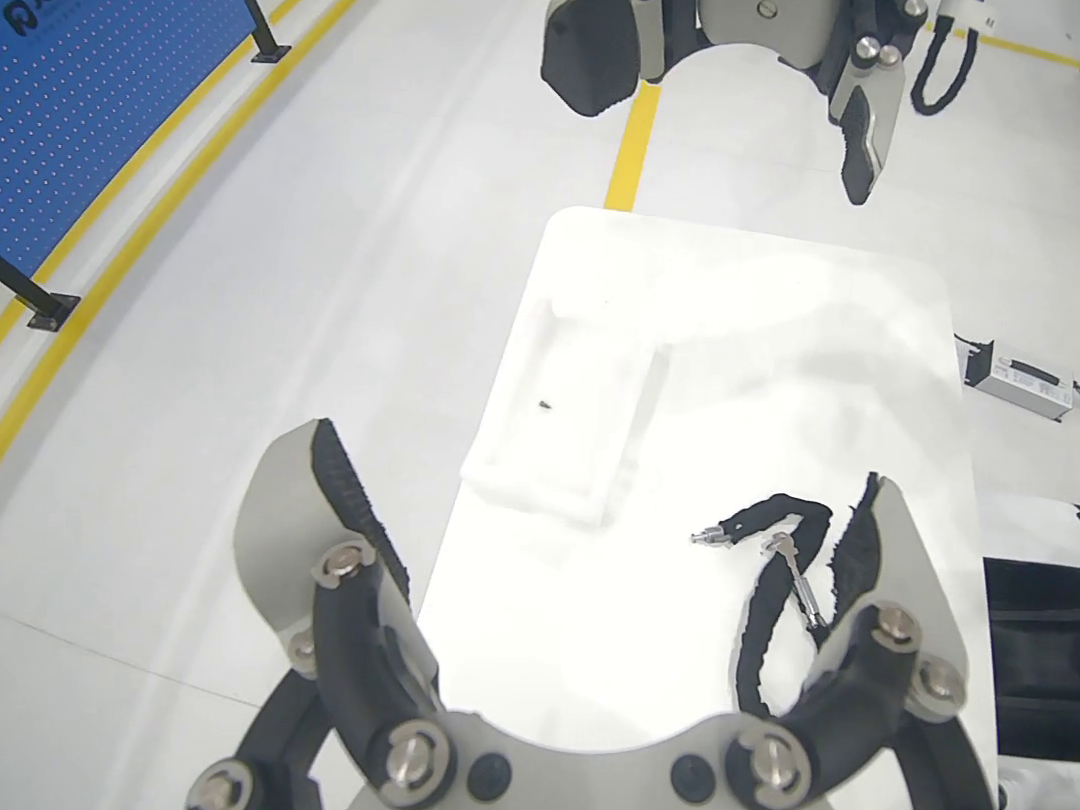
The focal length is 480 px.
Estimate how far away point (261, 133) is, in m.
1.822
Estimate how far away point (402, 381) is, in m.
1.339
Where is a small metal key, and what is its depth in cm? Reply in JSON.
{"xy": [782, 544], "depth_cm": 51.5}
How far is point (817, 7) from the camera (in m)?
0.172
